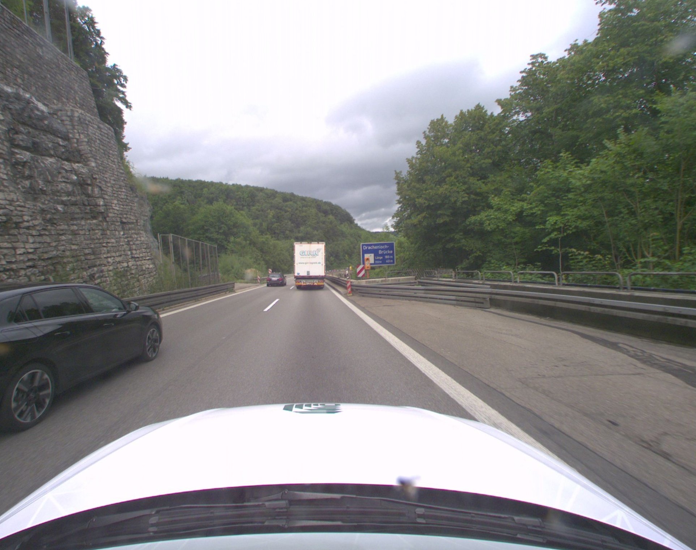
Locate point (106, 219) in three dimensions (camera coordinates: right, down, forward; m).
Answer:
(-10.02, -2.26, 13.38)

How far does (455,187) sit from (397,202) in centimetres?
521

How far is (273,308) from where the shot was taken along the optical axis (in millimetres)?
14322

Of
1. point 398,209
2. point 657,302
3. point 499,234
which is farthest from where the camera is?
point 398,209

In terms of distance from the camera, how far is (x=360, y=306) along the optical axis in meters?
15.2

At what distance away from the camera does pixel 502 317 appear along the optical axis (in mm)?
10600

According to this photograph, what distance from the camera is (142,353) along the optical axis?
20.3 feet

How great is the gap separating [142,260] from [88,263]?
13.4 ft

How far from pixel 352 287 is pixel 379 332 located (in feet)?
45.5

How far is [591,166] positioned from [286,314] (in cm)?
1168

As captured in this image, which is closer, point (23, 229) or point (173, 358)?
point (173, 358)

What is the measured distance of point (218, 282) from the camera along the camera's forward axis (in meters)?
27.3

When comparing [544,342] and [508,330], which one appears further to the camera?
[508,330]

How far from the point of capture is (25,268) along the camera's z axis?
852cm

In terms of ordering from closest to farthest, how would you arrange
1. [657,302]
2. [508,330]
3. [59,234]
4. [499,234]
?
[657,302]
[508,330]
[59,234]
[499,234]

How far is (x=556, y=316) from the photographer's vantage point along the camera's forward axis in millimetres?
10068

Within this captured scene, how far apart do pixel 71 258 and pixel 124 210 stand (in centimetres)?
641

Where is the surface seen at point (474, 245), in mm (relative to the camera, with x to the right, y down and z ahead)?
(7737, -1845, 23051)

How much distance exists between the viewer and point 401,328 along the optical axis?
9.40 meters

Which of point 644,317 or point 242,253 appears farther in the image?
point 242,253

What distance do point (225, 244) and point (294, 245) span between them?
52.5 m

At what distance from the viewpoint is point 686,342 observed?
673cm

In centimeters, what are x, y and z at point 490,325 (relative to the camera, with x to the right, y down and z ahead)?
(352, 126, 937)
